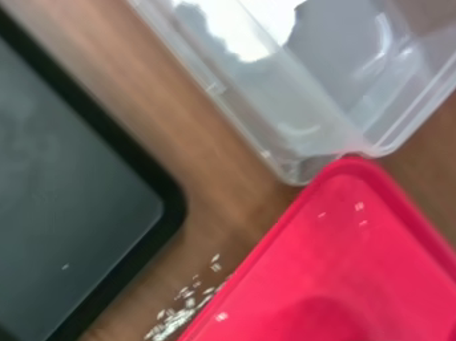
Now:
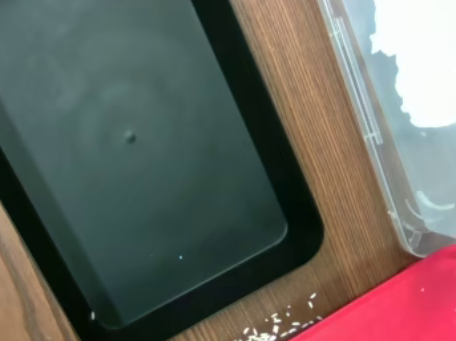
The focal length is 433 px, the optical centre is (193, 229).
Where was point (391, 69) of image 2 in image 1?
[200, 17]
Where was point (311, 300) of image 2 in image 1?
[216, 263]
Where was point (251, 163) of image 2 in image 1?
[102, 153]
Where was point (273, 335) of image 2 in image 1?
[190, 309]
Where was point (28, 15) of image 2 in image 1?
out of view
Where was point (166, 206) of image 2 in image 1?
[32, 223]
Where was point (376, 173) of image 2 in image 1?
[232, 120]
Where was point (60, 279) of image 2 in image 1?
out of view
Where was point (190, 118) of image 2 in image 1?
[23, 131]
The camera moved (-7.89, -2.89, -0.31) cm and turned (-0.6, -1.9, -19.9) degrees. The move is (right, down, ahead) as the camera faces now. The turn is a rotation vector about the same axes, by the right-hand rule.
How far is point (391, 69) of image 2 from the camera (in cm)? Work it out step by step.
In image 1: (200, 17)
Lens distortion: small
Without the rotation = (200, 17) rotated by (0.6, 1.9, 19.9) degrees = (287, 28)
Shift in x = 287 − 391 = -104 px
Pixels from centre = 287 − 193 = 94 px
Depth = (focal length × move right − pixels from centre × move ahead) ÷ shift = (433 × (-7.89) − 94 × (-0.31)) ÷ (-104) = (-3416.37 − (-29.14)) ÷ (-104) = -3387.23 ÷ (-104) = 32.6 cm
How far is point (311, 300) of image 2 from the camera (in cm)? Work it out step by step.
In image 1: (216, 263)
Lens distortion: small
Without the rotation = (216, 263) rotated by (0.6, 1.9, 19.9) degrees = (218, 267)
Shift in x = 218 − 311 = -93 px
Pixels from centre = 218 − 193 = 25 px
Depth = (focal length × move right − pixels from centre × move ahead) ÷ shift = (433 × (-7.89) − 25 × (-0.31)) ÷ (-93) = (-3416.37 − (-7.75)) ÷ (-93) = -3408.62 ÷ (-93) = 36.7 cm
